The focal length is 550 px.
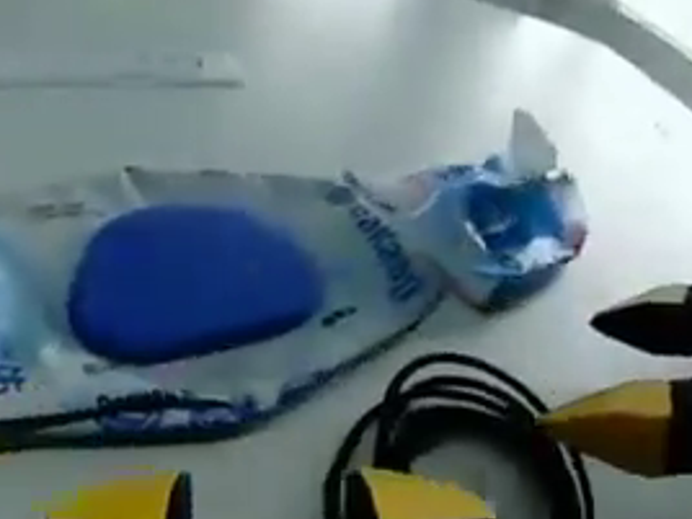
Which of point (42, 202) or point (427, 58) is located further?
point (427, 58)

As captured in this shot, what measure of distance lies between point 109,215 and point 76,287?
4.4cm

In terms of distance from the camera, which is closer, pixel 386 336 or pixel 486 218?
pixel 386 336

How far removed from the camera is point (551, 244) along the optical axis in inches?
12.60

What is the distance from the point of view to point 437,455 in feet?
0.688

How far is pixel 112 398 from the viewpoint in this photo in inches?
6.85

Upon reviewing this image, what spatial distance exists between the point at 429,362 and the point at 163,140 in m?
0.183

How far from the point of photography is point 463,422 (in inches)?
8.82

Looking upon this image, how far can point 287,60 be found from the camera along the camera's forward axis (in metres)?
0.398

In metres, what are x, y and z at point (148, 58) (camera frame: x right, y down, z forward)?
(-0.138, -0.140, 0.346)

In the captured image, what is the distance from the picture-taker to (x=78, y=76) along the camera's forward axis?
308 millimetres

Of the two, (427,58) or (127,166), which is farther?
(427,58)

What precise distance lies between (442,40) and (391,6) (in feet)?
0.278

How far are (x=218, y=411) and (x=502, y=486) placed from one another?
0.120 meters

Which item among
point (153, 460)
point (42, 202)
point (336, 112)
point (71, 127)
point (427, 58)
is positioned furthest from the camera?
point (427, 58)

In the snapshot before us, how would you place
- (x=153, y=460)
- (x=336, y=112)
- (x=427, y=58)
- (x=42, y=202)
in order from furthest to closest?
1. (x=427, y=58)
2. (x=336, y=112)
3. (x=42, y=202)
4. (x=153, y=460)

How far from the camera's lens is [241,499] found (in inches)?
6.63

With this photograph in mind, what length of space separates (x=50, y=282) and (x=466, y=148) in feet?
0.948

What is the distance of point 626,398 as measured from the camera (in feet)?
0.504

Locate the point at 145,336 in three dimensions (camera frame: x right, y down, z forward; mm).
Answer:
(-73, 29, 190)

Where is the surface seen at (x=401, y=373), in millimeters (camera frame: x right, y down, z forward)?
(24, 48, 227)

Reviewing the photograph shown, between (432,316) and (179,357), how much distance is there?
0.415 feet

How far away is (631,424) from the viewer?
14.4 cm
